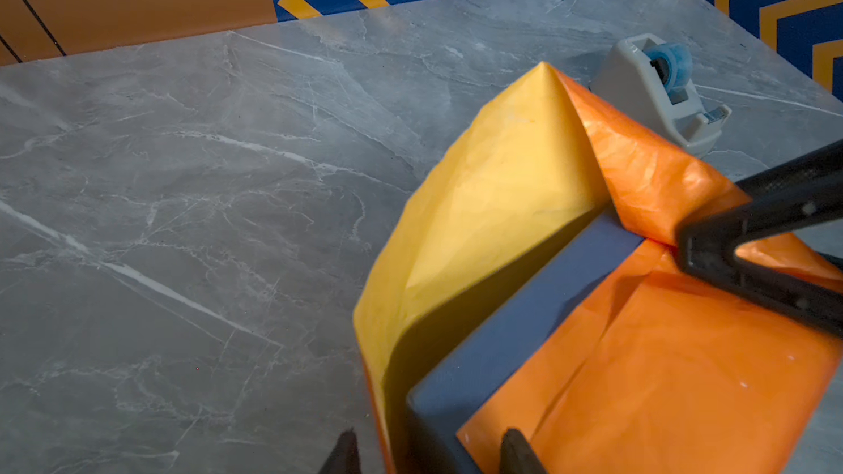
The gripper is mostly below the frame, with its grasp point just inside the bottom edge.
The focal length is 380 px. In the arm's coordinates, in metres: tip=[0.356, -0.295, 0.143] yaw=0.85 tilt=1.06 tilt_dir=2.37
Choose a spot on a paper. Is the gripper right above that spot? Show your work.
Paper: pixel (666, 402)
Where the gripper would land: (426, 458)
Offset right in the image ≈ 0.065 m
Offset up in the image ≈ 0.012 m
Image right, in the arm's axes = (cos(yaw), sin(yaw)) = (cos(0.85), sin(0.85)) = (0.660, 0.751)
Image up, in the arm's axes = (-sin(yaw), cos(yaw)) = (-0.751, 0.660)
Move = offset right × image right + offset up × image up = 0.065 × (0.660, 0.751) + 0.012 × (-0.751, 0.660) = (0.034, 0.057) m
New position = tip + move = (0.356, -0.295) + (0.034, 0.057) = (0.390, -0.238) m
Length of the move = √(0.034² + 0.057²) = 0.066 m
Lined up (within 0.02 m)? 0.066 ≥ 0.02, so no
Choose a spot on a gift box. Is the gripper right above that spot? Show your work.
Gift box: pixel (519, 326)
Where the gripper would land: (426, 458)
Offset right in the image ≈ 0.028 m
Offset up in the image ≈ 0.033 m
Image right, in the arm's axes = (cos(yaw), sin(yaw)) = (cos(0.85), sin(0.85)) = (0.660, 0.751)
Image up, in the arm's axes = (-sin(yaw), cos(yaw)) = (-0.751, 0.660)
Move = offset right × image right + offset up × image up = 0.028 × (0.660, 0.751) + 0.033 × (-0.751, 0.660) = (-0.006, 0.043) m
New position = tip + move = (0.356, -0.295) + (-0.006, 0.043) = (0.350, -0.252) m
Length of the move = √((-0.006)² + 0.043²) = 0.043 m
Lined up (within 0.02 m)? 0.043 ≥ 0.02, so no
